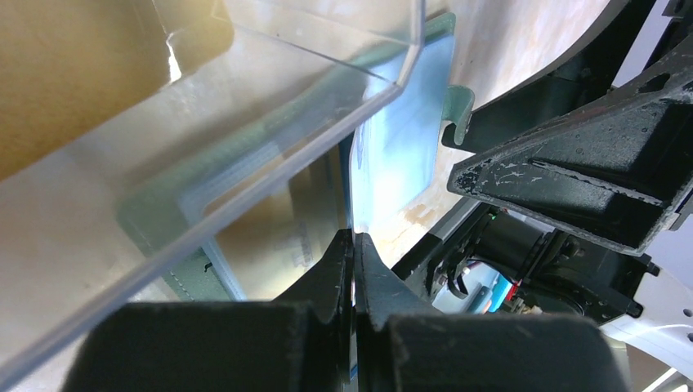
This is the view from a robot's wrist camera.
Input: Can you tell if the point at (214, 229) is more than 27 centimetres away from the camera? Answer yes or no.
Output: No
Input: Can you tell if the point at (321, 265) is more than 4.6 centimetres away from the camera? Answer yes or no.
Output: Yes
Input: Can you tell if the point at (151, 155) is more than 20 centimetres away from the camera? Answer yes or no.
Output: No
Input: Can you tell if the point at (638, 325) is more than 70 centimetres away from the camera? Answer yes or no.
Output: No
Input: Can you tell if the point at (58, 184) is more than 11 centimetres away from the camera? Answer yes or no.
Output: No
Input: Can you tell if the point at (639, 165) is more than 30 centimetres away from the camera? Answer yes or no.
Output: No
